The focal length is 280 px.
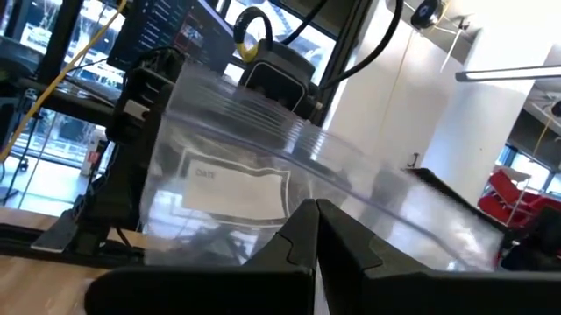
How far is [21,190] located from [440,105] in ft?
13.590

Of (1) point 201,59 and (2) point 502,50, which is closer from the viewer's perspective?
(1) point 201,59

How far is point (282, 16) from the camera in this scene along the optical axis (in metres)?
3.200

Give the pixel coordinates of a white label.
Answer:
[234,189]

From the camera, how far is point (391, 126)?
10.791 ft

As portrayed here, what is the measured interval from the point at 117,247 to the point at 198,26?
80.8 cm

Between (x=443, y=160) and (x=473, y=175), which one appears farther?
(x=443, y=160)

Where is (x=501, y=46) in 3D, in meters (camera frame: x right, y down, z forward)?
(2.095, -1.089, 2.691)

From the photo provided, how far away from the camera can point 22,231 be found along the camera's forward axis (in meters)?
0.556

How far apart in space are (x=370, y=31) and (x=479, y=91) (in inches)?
54.25

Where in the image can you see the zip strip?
[262, 110]

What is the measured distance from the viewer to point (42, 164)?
2659mm

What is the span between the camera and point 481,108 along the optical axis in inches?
120.14

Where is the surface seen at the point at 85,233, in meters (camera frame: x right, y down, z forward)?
(-0.394, 0.146, 0.561)

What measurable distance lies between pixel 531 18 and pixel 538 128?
163.3cm

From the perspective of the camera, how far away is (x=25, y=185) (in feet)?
7.300

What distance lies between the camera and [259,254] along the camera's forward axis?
62mm

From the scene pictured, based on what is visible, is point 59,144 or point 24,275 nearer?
point 24,275

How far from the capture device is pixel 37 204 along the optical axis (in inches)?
81.44
